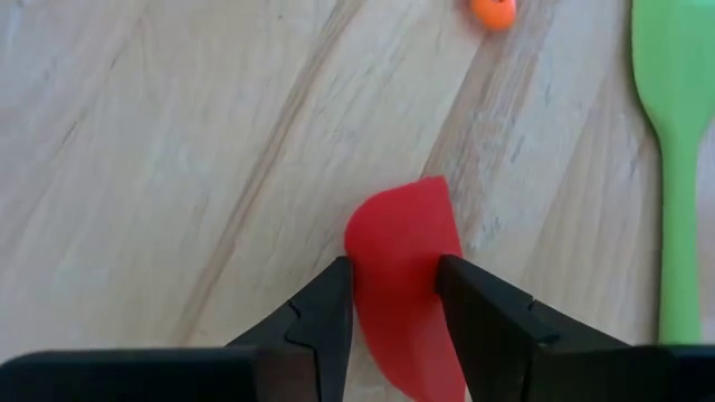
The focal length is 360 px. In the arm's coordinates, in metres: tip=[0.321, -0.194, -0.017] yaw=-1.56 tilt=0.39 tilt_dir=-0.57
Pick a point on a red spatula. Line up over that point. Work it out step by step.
Red spatula: at (400, 233)
Going straight down, the gripper lands at: (393, 267)
Error right in the image ≈ -0.001 m
Error up in the image ≈ 0.011 m
Image right, in the arm's axes = (cos(yaw), sin(yaw)) = (cos(-1.56), sin(-1.56)) = (0.011, -1.000)
Image up, in the arm's axes = (-sin(yaw), cos(yaw)) = (1.000, 0.011)
Move = error right × image right + error up × image up = -0.001 × (0.011, -1.000) + 0.011 × (1.000, 0.011) = (0.011, 0.001) m
Target = tip + move = (0.321, -0.194) + (0.011, 0.001) = (0.332, -0.193) m
Length of the move = √(0.011² + 0.001²) = 0.011 m
Already lined up (within 0.02 m)? 0.011 < 0.02, so yes
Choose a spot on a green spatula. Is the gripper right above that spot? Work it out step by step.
Green spatula: at (674, 22)
Going straight down, the gripper lands at: (393, 267)
Error right in the image ≈ 0.090 m
Error up in the image ≈ 0.078 m
Image right, in the arm's axes = (cos(yaw), sin(yaw)) = (cos(-1.56), sin(-1.56)) = (0.011, -1.000)
Image up, in the arm's axes = (-sin(yaw), cos(yaw)) = (1.000, 0.011)
Move = error right × image right + error up × image up = 0.090 × (0.011, -1.000) + 0.078 × (1.000, 0.011) = (0.079, -0.089) m
Target = tip + move = (0.321, -0.194) + (0.079, -0.089) = (0.400, -0.283) m
Length of the move = √(0.079² + (-0.089)²) = 0.119 m
Lined up (within 0.02 m)? 0.119 ≥ 0.02, so no
